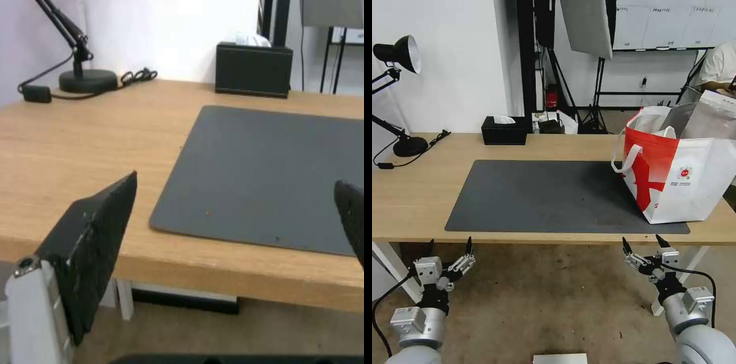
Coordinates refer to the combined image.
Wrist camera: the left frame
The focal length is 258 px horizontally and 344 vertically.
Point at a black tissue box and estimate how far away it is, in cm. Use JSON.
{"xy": [253, 69], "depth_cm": 67.0}
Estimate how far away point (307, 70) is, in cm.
284.1
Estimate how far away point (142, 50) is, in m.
0.801
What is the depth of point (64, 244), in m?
0.081
